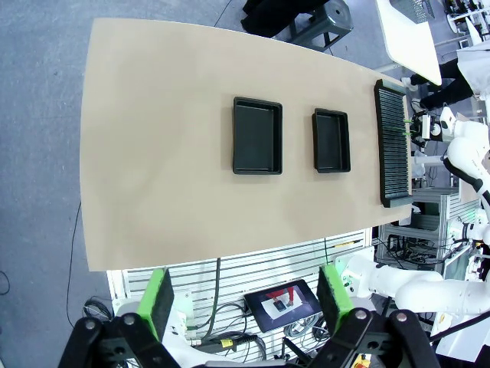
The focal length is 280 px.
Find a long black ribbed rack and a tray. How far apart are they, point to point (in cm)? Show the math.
Long black ribbed rack: at (388, 93), depth ≈ 93.4 cm
Tray: at (331, 126), depth ≈ 82.5 cm
Gap in the image plane ≈ 33.7 cm
Depth gap = 93.4 - 82.5 = 10.9 cm
Straight-line distance = sqrt(gap in the image plane^2 + depth gap^2) = sqrt(33.7^2 + 10.9^2) = 35.4 cm
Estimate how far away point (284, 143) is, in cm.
74.9
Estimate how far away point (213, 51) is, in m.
0.645
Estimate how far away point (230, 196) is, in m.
0.684
